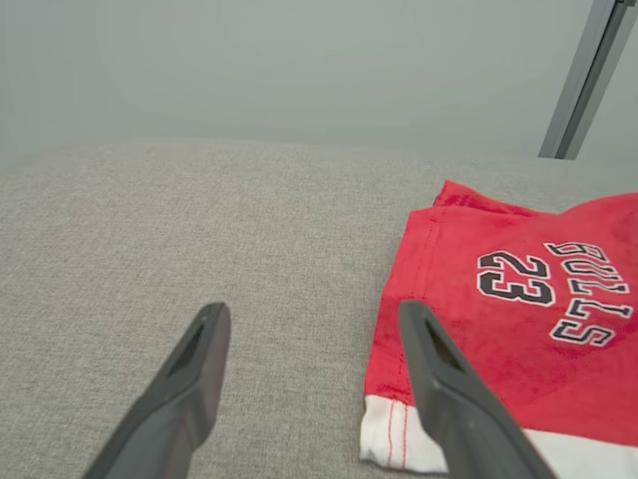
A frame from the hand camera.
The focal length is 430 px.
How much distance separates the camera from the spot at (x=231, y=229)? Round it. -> About 27 cm from the camera.
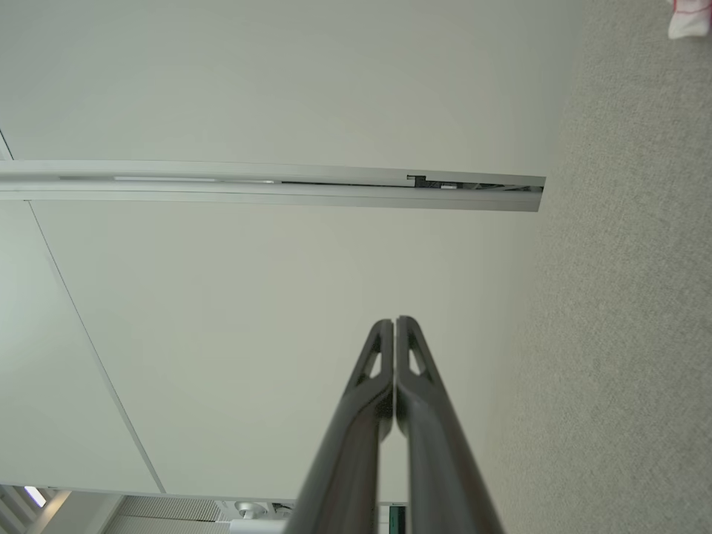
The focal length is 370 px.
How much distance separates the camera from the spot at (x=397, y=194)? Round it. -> About 69 cm from the camera.
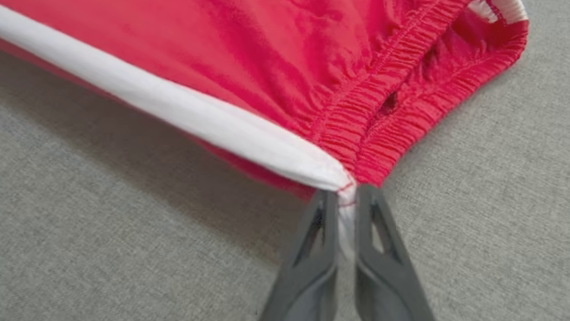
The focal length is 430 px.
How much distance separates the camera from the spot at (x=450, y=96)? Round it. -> About 19 cm from the camera.
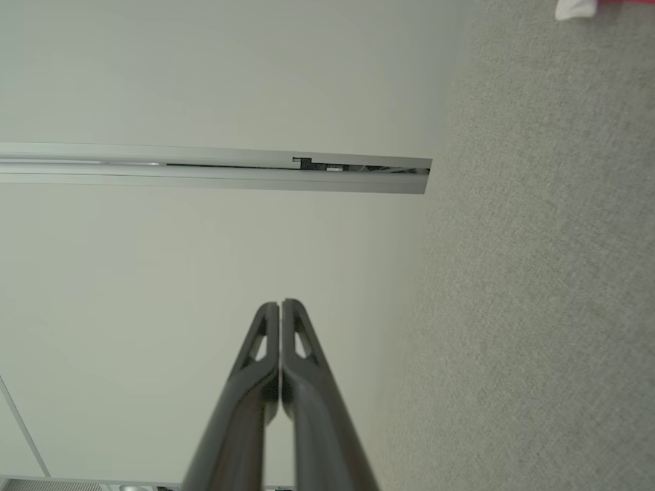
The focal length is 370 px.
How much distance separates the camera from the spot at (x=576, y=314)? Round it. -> About 18 cm from the camera.
